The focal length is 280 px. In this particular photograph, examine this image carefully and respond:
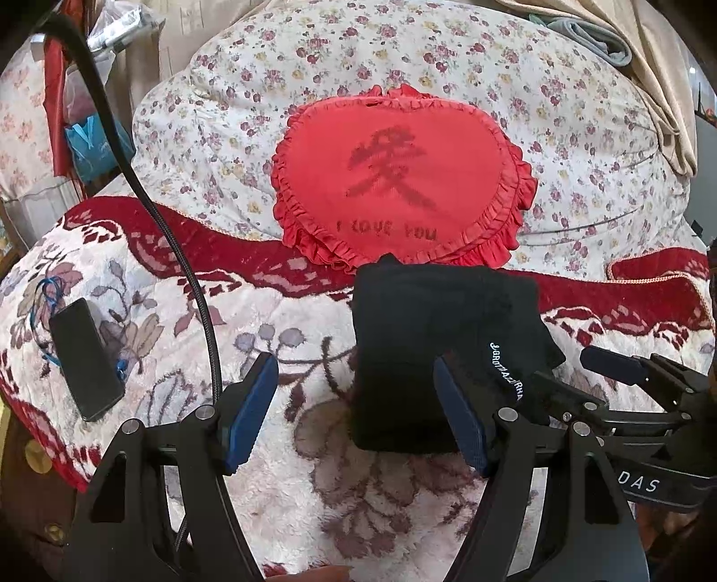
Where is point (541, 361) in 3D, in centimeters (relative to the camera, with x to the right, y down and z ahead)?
(18.0, 6.6, 21.6)

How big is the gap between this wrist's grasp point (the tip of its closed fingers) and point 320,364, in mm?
131

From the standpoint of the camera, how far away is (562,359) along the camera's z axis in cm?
22.0

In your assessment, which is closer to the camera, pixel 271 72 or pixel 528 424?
pixel 528 424

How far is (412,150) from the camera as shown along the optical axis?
33.9cm

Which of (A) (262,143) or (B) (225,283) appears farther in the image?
(A) (262,143)

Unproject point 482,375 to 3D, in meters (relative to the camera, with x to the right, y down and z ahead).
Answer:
(0.106, 0.068, 0.205)

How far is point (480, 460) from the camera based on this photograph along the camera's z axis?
6.3 cm

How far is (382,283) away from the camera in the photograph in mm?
258

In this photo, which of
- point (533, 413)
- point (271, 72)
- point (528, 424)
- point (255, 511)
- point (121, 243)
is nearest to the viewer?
point (528, 424)

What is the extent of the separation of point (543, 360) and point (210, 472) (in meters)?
0.276

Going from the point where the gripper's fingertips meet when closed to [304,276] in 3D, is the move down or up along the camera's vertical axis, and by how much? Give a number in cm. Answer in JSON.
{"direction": "up", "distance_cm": 5.7}

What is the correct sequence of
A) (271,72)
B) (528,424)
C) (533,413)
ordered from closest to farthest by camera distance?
(528,424) → (533,413) → (271,72)

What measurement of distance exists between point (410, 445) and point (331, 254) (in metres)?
0.275

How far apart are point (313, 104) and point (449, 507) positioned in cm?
56.4

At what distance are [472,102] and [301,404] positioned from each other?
0.562m

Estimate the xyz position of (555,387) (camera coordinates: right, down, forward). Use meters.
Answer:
(0.104, 0.049, 0.110)

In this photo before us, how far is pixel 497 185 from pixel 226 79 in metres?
0.599

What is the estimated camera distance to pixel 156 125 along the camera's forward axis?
474 mm

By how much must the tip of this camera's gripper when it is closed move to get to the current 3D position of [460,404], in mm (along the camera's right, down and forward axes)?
(37, 4, -45)

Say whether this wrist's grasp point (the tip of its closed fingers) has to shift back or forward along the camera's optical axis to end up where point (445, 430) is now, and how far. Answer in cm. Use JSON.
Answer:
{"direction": "forward", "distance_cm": 4.1}

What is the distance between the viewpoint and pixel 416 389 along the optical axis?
18.2 centimetres

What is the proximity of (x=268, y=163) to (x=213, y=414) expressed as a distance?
0.505 meters

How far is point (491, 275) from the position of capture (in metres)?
0.263

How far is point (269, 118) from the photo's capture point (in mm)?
481

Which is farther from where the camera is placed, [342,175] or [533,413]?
[342,175]

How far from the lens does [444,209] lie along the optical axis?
345 millimetres
